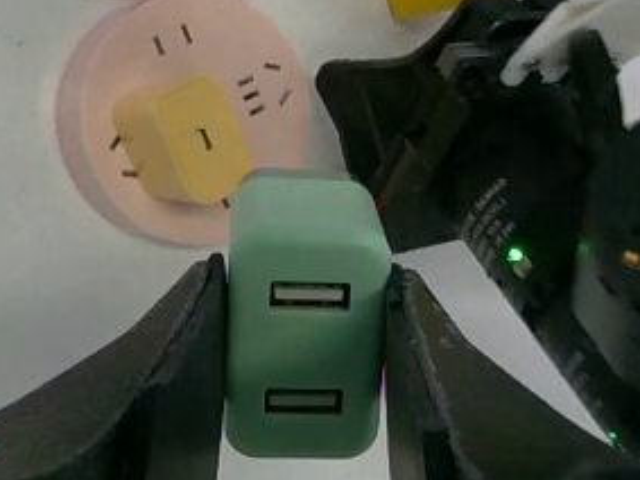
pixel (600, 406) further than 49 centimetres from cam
no

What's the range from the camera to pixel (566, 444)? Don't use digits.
eight centimetres

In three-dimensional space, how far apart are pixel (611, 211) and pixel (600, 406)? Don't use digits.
nine centimetres

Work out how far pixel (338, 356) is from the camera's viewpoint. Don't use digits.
fourteen centimetres

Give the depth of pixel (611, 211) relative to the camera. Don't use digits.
nineteen centimetres

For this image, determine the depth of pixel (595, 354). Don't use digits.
twenty-five centimetres

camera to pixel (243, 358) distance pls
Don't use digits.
fourteen centimetres

